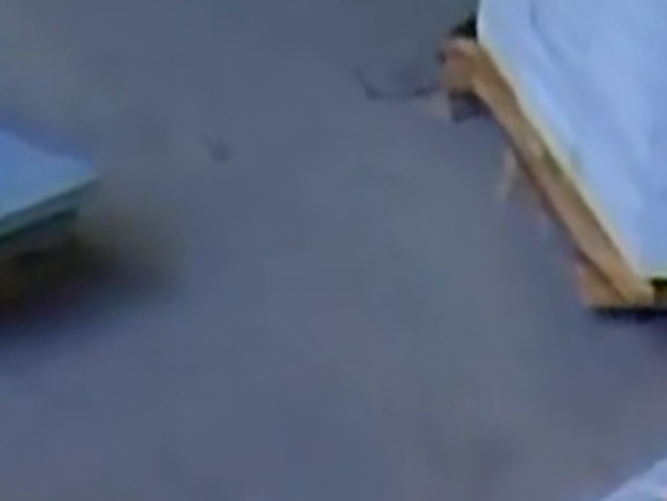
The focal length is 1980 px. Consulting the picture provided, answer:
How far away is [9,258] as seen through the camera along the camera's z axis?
278.3 centimetres

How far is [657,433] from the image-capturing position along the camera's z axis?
2816 mm

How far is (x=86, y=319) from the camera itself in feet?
8.95

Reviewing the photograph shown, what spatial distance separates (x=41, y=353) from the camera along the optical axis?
8.619 ft

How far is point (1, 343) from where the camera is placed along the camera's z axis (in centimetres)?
265.5

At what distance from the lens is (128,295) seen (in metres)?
2.81

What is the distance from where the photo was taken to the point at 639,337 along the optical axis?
287.1 cm

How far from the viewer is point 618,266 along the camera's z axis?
283.8 centimetres

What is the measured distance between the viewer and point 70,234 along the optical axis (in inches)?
112.00

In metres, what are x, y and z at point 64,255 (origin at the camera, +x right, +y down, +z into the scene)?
(-0.379, 0.008, 2.813)
